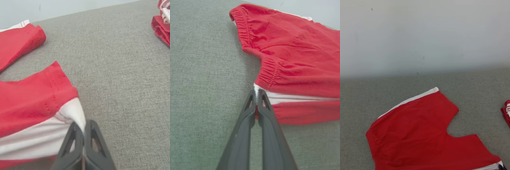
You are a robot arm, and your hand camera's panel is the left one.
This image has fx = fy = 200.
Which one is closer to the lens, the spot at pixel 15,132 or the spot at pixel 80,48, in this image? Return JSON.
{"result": "spot at pixel 15,132"}
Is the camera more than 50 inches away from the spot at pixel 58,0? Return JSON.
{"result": false}
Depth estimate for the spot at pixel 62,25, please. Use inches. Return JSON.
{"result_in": 15}
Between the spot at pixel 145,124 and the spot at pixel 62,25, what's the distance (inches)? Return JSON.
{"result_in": 11}
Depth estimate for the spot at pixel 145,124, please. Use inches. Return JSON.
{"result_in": 7}
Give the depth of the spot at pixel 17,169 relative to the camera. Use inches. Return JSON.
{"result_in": 6}
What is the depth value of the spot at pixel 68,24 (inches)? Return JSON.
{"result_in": 15}
